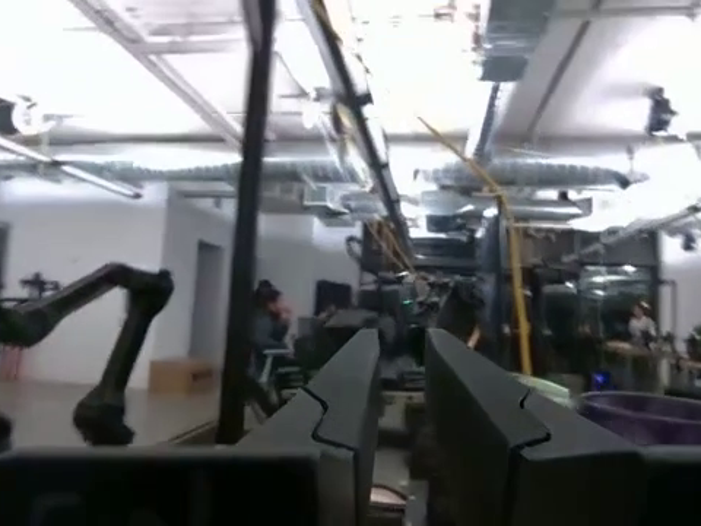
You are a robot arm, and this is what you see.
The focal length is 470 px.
Question: Depth of the surface at (196, 268) from the viewer (cm)? Answer in JSON.
Answer: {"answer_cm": 550}

Question: what is distance between the surface at (181, 341) and the surface at (557, 56)
Report lengths in cm. Answer in JSON.
Answer: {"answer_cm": 449}

Question: So how far away from us is the surface at (181, 341) in this picture (cm)? Answer in JSON.
Answer: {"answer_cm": 527}

Question: depth check: the surface at (25, 54) beyond the surface at (679, 319)? Answer in JSON.
Answer: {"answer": false}

Question: How far from the camera would you say the surface at (557, 56) is (cm)? Answer in JSON.
Answer: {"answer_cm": 308}

Question: How far does the camera sit from the surface at (638, 326) (cm)? Answer in JSON.
Answer: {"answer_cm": 525}

